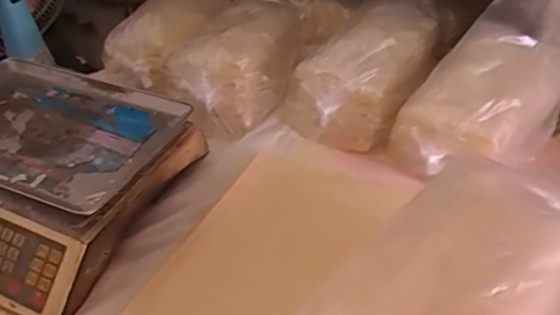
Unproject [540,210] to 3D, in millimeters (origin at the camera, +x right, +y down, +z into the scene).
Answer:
(204, 42, 437)

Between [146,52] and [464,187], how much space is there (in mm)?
549

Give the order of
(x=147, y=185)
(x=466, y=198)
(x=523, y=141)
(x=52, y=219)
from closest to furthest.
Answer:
(x=466, y=198) < (x=52, y=219) < (x=147, y=185) < (x=523, y=141)

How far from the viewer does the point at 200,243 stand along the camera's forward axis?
600mm

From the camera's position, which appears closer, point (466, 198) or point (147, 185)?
point (466, 198)

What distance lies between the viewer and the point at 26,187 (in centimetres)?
57.0

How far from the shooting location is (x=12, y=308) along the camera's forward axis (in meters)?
0.55

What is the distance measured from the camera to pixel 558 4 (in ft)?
2.49

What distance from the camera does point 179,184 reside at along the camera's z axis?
714mm

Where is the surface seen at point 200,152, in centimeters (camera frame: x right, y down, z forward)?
(-11.0, -0.7, 72.8)

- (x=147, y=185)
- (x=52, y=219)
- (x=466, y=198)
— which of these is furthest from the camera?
(x=147, y=185)

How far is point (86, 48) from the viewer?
119.0 centimetres

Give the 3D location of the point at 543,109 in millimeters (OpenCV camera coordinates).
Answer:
(341, -63, 726)

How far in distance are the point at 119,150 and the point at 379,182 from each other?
0.32 meters

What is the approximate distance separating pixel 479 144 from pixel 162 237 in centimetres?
39.3

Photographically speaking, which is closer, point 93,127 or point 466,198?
point 466,198

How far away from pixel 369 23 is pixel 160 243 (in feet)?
1.43

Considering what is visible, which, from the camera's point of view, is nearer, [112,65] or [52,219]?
[52,219]

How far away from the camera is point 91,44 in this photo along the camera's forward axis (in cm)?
117.6

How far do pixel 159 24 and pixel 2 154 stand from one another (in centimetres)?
32.3

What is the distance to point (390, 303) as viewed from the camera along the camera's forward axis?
1.222 feet

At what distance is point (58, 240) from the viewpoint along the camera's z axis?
542 millimetres

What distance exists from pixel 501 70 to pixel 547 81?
0.07m
